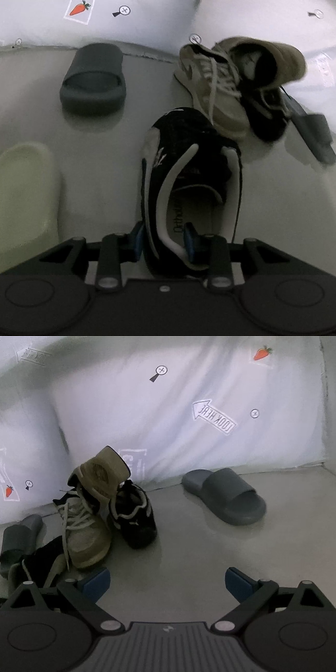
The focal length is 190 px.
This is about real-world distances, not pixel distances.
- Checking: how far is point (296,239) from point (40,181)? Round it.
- Around 36 centimeters.
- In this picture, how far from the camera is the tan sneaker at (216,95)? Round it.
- Approximately 29 centimeters.
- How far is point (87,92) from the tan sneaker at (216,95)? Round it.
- Just about 20 centimeters.
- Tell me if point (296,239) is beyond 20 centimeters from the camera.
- yes
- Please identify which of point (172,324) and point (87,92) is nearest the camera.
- I'd say point (172,324).
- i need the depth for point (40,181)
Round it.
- Around 17 centimeters.
